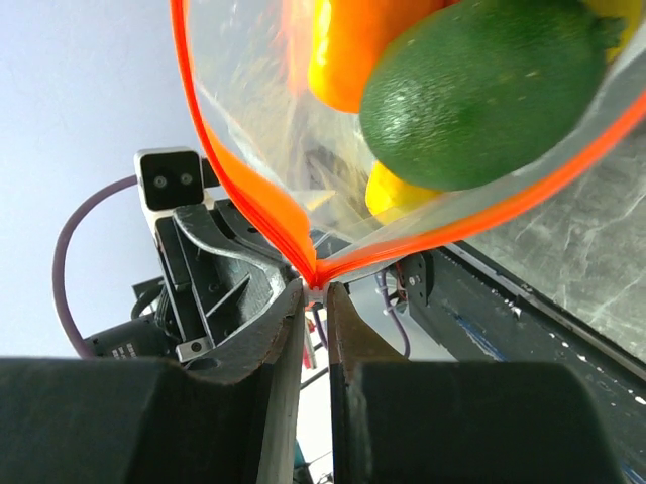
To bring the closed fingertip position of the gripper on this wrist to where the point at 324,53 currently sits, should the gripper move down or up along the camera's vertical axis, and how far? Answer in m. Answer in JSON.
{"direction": "up", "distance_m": 0.099}

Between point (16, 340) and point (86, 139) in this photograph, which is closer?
point (86, 139)

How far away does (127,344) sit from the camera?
0.283 metres

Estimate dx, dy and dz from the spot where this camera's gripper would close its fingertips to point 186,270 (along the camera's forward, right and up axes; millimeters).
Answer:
(102, -87, -1)

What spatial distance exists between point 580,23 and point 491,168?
5.2 cm

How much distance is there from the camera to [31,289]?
0.643m

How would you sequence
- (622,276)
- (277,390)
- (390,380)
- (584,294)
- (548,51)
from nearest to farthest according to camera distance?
(390,380) → (277,390) → (548,51) → (622,276) → (584,294)

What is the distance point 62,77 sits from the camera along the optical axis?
54.6cm

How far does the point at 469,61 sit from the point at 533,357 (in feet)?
0.863

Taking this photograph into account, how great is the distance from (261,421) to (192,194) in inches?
10.32

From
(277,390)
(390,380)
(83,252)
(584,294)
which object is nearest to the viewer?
(390,380)

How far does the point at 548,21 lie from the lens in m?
0.125

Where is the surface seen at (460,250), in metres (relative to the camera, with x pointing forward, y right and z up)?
(0.369, 0.121, -0.010)

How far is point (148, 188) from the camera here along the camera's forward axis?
278 mm

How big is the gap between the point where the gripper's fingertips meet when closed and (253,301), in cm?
7.4

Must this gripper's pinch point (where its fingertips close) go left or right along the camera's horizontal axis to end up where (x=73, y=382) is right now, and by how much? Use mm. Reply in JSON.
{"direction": "left", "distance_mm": 16}

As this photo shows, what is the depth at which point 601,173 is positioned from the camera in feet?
0.705

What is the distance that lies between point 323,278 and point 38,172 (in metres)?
0.619

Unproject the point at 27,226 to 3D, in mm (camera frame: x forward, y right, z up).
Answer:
(601, -465, 21)

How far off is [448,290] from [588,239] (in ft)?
0.593

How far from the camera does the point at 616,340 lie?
0.239 meters

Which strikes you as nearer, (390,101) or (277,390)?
(277,390)

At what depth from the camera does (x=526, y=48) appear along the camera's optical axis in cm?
12.5

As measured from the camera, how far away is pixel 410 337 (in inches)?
21.11

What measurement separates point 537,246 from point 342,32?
0.653 ft

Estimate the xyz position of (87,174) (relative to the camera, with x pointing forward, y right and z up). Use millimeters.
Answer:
(606, -375, 100)
